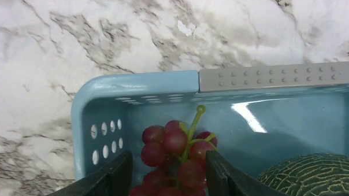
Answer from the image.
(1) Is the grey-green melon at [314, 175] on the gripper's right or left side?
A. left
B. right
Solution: B
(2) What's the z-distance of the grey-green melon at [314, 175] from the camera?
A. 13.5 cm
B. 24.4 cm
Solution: A
